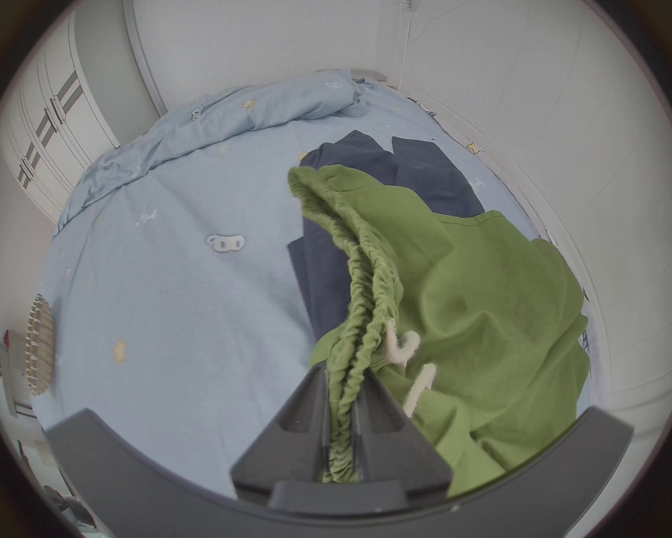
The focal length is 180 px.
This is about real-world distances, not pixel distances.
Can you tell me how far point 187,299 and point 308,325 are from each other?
14.9 cm

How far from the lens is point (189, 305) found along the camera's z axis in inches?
6.89

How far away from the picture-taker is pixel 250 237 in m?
0.21

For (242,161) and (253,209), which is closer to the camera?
(253,209)

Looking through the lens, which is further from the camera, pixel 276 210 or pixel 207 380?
pixel 276 210

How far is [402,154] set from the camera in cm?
28.9

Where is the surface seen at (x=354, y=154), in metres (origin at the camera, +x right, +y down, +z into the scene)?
(0.026, -0.162, 0.233)

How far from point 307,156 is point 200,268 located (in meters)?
0.23

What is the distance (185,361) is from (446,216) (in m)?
0.35

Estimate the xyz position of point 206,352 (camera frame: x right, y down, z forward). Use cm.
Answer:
(-13.4, 8.7, 15.4)

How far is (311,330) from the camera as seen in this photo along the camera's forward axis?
16.9cm

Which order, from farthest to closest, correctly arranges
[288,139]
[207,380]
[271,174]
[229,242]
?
[288,139], [271,174], [229,242], [207,380]

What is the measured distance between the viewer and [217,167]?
0.29m

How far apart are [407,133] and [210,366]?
53.8cm

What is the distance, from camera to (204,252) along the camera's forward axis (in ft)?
0.67

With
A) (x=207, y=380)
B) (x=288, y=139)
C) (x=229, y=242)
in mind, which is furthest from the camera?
(x=288, y=139)

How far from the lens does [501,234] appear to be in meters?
0.19

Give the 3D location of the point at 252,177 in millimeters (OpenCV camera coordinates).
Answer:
(-138, -152, 268)

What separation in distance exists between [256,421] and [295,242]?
0.624 feet

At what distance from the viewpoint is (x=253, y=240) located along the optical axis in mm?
212

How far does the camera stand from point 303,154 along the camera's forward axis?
29.3cm

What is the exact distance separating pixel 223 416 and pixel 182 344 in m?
0.09

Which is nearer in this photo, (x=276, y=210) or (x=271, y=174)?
(x=276, y=210)
